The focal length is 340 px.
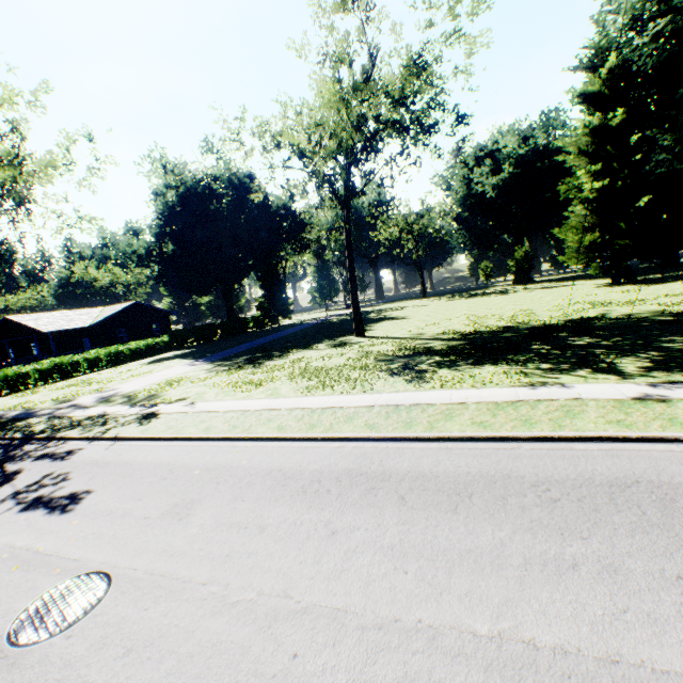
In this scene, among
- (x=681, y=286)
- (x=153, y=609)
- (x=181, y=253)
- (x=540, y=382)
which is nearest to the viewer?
(x=153, y=609)

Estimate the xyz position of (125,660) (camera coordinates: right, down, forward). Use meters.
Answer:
(-2.41, 3.55, 3.81)

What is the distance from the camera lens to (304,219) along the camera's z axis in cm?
5088

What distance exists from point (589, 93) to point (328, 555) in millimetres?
46203

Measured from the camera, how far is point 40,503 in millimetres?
7824

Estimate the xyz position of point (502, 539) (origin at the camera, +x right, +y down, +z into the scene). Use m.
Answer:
(2.18, 2.69, 4.64)

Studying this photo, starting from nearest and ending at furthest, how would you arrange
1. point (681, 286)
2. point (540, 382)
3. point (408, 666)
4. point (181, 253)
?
1. point (408, 666)
2. point (540, 382)
3. point (681, 286)
4. point (181, 253)

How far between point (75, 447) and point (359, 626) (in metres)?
11.8

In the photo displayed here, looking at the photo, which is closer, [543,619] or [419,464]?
[543,619]

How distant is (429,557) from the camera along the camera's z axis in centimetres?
454

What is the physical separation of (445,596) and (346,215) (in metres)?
25.1

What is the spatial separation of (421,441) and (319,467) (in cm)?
241

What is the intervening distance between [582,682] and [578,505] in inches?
102

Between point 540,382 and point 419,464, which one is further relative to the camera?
point 540,382

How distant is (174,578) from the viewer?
4883mm

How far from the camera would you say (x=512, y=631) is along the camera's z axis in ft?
11.3

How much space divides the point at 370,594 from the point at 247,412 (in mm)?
8512

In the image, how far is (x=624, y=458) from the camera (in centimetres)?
603

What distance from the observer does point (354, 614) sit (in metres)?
3.91

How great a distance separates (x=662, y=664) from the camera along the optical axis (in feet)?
9.81

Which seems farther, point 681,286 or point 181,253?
point 181,253

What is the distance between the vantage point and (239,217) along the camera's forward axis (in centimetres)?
4444

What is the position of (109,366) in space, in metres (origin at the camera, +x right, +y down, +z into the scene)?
(-23.70, 2.56, 34.88)
